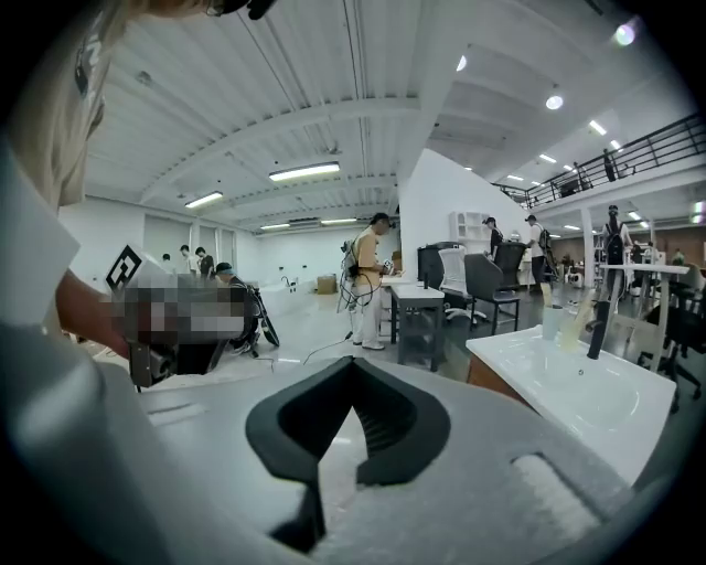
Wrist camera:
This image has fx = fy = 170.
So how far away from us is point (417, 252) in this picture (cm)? That's 283.5 cm.
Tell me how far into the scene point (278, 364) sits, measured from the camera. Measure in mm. 1610 mm, roughly.
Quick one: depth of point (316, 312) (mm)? I'd estimate 3566 mm.
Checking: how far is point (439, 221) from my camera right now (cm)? Looks like 323.9 cm.
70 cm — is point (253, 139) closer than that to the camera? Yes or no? no
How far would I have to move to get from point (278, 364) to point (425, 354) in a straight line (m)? Approximately 1.516 m.
